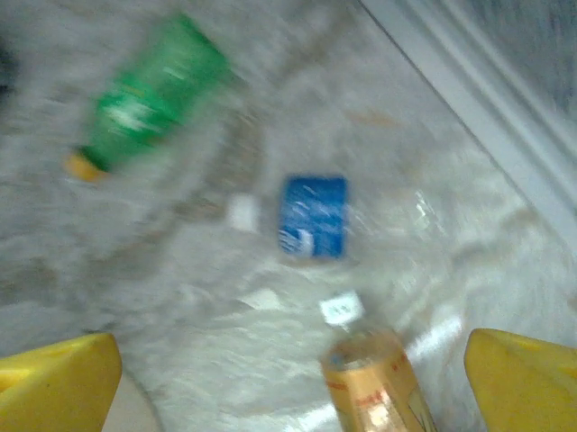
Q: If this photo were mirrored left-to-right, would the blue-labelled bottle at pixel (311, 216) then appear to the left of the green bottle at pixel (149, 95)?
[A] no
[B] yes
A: B
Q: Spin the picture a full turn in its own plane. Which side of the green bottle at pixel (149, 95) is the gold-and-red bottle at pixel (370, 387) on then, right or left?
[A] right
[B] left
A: A
